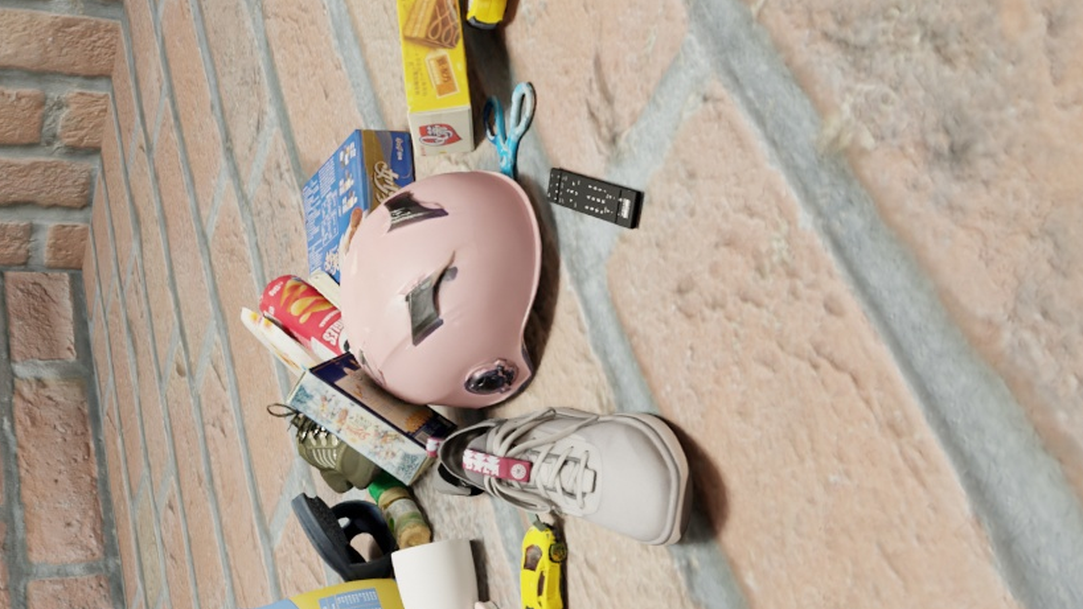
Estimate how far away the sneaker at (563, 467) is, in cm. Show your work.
Edge pixels: (438, 445), (689, 511)
Physical span parallel to the image plane ~ 20.6 cm
Apparent span = sqrt((689 - 438)**2 + (511 - 445)**2) = 260 px
Focal length ~ 1210 px
Distance = focal length * physical span / apparent span = 1210 * 20.6 / 260 = 95.9 cm
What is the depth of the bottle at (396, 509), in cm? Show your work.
Edge pixels: (380, 470), (420, 545)
Physical span parallel to the image plane ~ 9.7 cm
Apparent span = sqrt((420 - 380)**2 + (545 - 470)**2) = 85 px
Distance = focal length * physical span / apparent span = 1210 * 9.7 / 85 = 138.1 cm
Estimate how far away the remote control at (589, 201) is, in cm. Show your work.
Edge pixels: (547, 184), (641, 211)
Physical span parallel to the image plane ~ 8.2 cm
Apparent span = sqrt((641 - 547)**2 + (211 - 184)**2) = 98 px
Distance = focal length * physical span / apparent span = 1210 * 8.2 / 98 = 101.2 cm
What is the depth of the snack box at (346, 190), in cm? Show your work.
Edge pixels: (410, 133), (309, 267)
Physical span parallel to the image plane ~ 20.0 cm
Apparent span = sqrt((410 - 309)**2 + (267 - 133)**2) = 168 px
Distance = focal length * physical span / apparent span = 1210 * 20.0 / 168 = 144.0 cm
